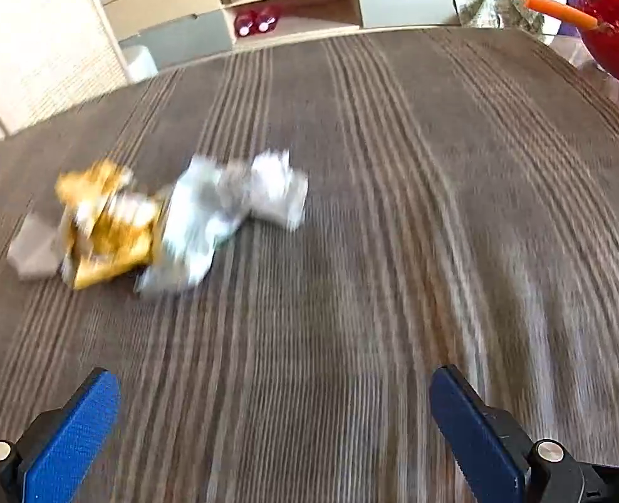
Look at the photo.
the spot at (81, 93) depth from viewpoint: 80.5 cm
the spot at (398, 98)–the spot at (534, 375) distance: 25.0 cm
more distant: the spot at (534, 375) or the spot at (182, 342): The spot at (182, 342)
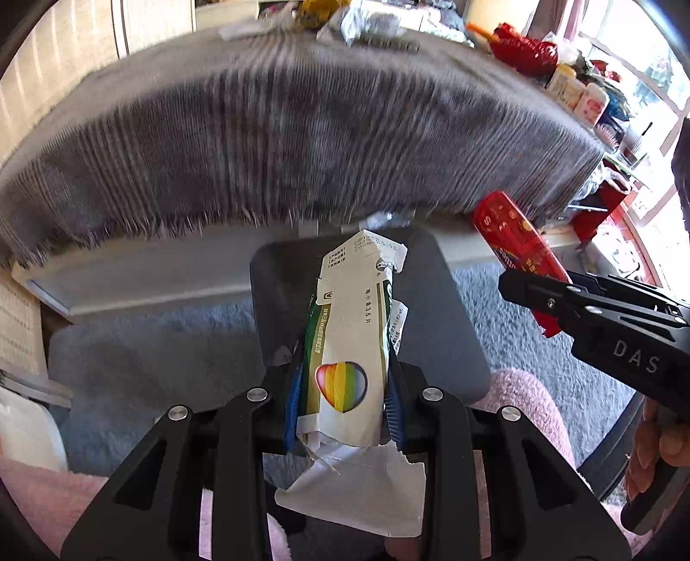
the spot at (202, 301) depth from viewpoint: 41.8 cm
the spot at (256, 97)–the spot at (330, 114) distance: 5.7 cm
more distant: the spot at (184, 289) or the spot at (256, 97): The spot at (184, 289)
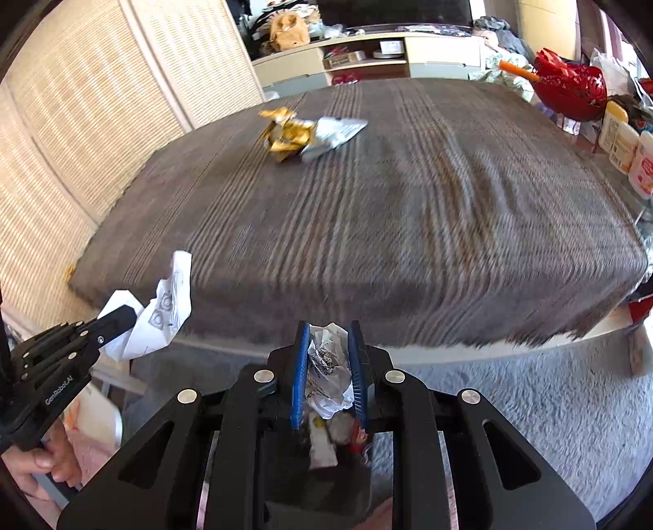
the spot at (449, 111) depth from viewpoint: 29.4 cm
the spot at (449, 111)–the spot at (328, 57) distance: 132.6 cm
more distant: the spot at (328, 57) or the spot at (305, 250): The spot at (328, 57)
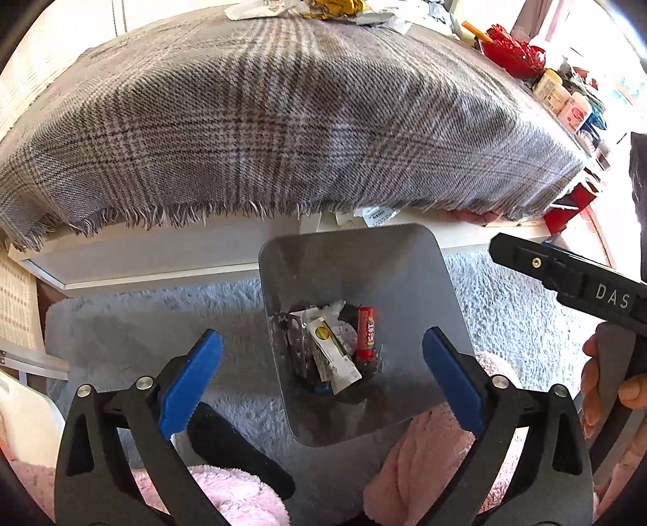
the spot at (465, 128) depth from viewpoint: 17.3 cm
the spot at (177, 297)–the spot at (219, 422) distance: 23.6 cm
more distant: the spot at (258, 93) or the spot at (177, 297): The spot at (177, 297)
